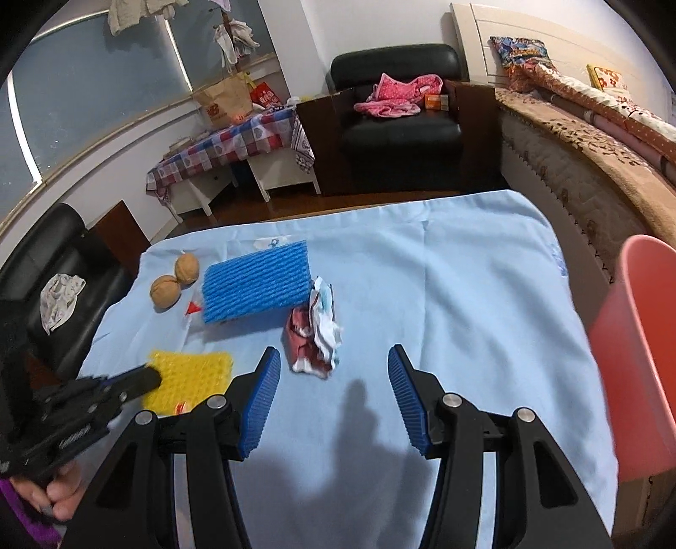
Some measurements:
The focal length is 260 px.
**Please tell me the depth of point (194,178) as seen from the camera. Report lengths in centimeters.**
149.3 cm.

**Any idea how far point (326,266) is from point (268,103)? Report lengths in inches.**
76.4 in.

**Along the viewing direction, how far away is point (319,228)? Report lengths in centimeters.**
25.7 cm.

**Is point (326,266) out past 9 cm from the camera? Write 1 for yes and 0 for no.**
1

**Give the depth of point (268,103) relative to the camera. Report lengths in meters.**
1.534 m.

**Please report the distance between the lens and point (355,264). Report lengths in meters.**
0.219 m.

